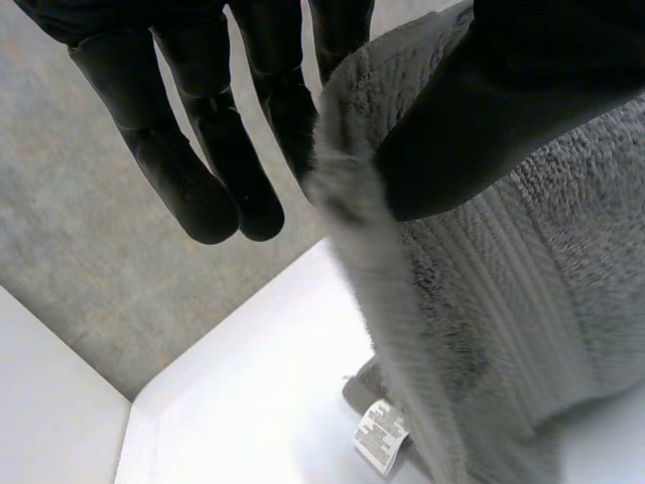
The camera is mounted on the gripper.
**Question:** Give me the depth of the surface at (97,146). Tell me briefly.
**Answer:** Seen from the camera, the surface at (97,146) lies at a depth of 625mm.

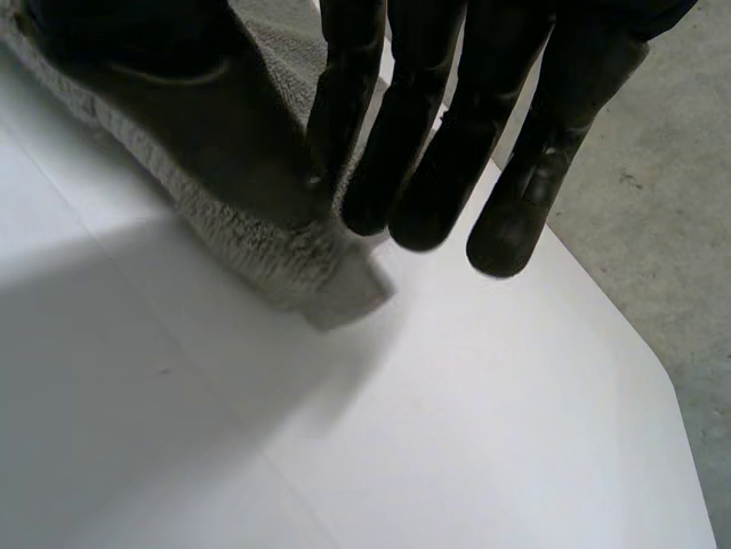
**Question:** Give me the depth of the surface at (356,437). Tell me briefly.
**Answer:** Seen from the camera, the surface at (356,437) lies at a depth of 175mm.

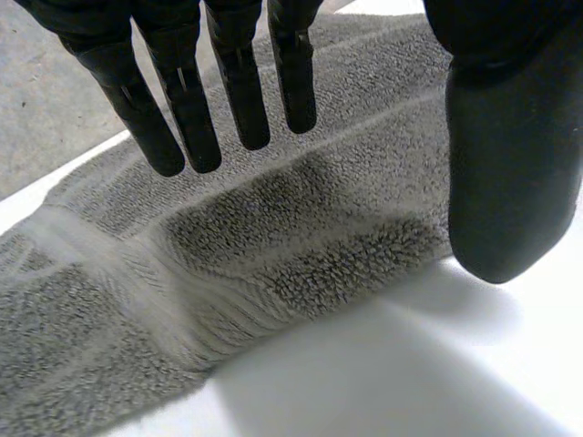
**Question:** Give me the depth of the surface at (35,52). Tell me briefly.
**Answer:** Seen from the camera, the surface at (35,52) lies at a depth of 510mm.

